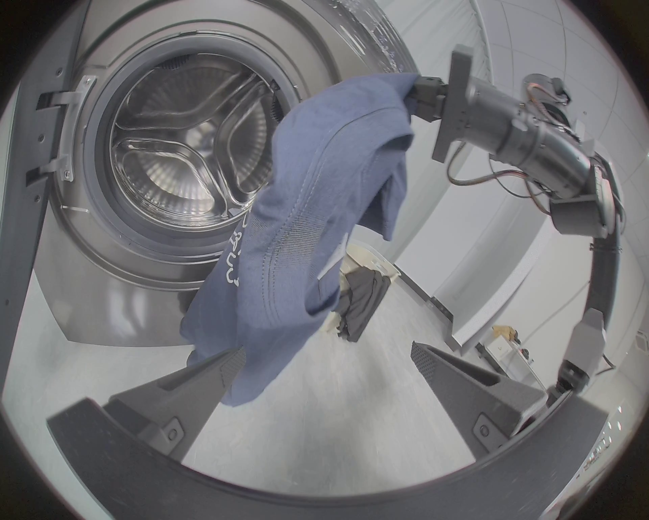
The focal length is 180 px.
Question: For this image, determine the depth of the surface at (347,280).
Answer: Approx. 575 millimeters.

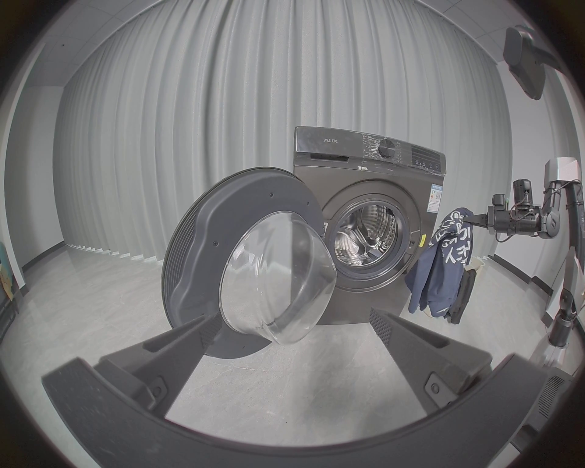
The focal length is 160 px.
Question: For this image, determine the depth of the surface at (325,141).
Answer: Approx. 436 millimeters.

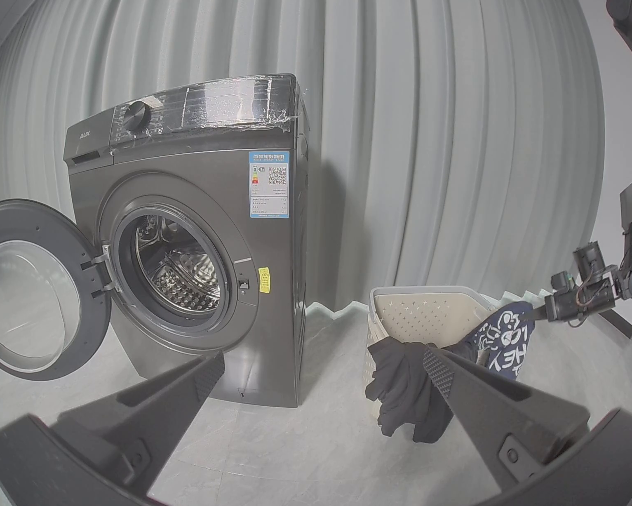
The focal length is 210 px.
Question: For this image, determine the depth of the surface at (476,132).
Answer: Approx. 748 millimeters.

